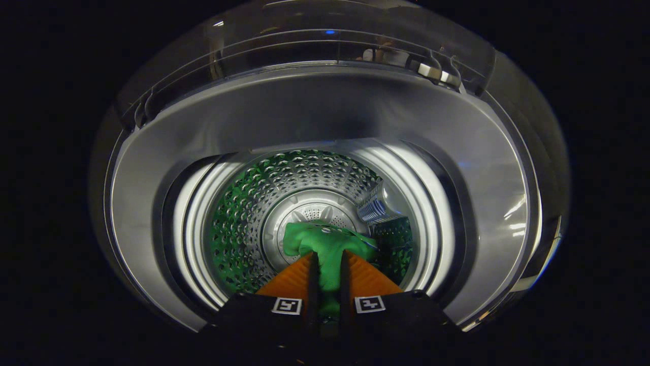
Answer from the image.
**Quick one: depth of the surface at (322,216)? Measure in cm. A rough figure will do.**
Looks like 23 centimeters.

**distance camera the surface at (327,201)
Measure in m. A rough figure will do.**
The camera is 0.24 meters from the surface at (327,201).

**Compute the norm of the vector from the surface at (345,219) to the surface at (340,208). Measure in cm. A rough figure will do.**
2 centimeters or so.

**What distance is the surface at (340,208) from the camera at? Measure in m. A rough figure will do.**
The depth is 0.24 meters.

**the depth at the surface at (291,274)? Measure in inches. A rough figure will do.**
Close to 4 inches.

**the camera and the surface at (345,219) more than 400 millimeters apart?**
no

